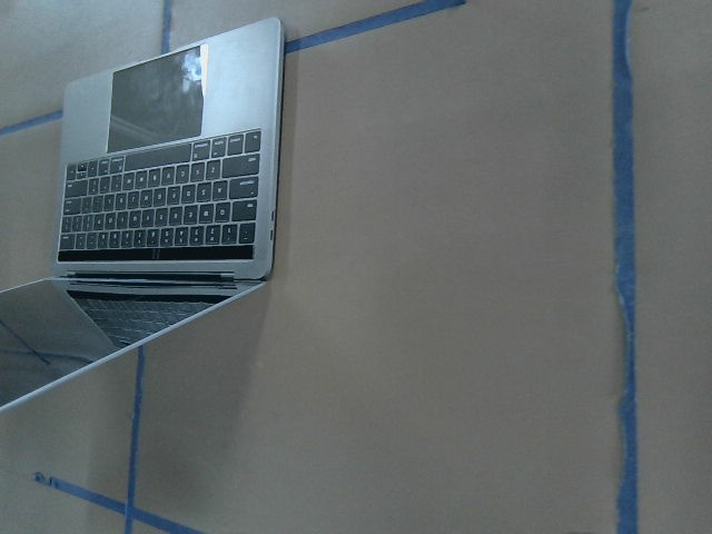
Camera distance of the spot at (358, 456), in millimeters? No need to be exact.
333 mm
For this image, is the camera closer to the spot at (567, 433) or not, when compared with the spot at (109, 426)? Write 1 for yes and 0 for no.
1
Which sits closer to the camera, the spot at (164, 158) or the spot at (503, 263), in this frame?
the spot at (503, 263)
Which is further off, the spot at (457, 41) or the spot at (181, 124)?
the spot at (181, 124)
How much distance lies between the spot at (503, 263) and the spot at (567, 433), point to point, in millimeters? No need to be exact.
98 mm
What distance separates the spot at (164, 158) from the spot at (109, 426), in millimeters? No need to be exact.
248 mm
